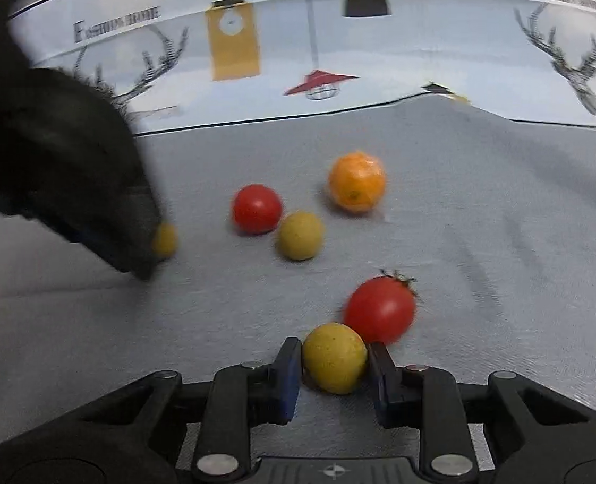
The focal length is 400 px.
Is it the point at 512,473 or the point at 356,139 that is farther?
the point at 356,139

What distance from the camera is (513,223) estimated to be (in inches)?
8.70

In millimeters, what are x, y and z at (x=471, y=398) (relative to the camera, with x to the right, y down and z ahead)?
(41, 38, 83)

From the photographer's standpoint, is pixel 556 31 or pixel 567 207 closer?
pixel 567 207

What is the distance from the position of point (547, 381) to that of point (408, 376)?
0.289ft

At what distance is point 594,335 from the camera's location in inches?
5.87

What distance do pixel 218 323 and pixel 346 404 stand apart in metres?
0.076

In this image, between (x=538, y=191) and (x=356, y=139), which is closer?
(x=538, y=191)

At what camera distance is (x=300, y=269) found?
0.688 feet

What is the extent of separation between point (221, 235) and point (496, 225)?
0.167 meters

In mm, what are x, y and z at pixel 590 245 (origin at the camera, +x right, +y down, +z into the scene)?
(181, 1, 198)

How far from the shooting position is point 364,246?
0.219 meters

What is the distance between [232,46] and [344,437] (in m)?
0.453

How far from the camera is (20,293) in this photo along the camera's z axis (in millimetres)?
211

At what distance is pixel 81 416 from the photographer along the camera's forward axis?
2.72 inches

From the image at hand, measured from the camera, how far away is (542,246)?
20.3 cm

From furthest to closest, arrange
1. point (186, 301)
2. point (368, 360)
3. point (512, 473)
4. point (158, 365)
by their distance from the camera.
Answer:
point (186, 301)
point (158, 365)
point (368, 360)
point (512, 473)

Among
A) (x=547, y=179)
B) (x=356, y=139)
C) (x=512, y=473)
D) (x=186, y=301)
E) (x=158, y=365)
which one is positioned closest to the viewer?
(x=512, y=473)

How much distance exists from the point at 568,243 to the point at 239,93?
14.17 inches

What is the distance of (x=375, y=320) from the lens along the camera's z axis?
0.160 metres

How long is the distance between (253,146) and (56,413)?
0.812ft

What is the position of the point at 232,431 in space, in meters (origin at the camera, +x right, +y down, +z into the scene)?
(-0.013, 0.035, 0.068)

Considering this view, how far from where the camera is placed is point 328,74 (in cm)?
42.4
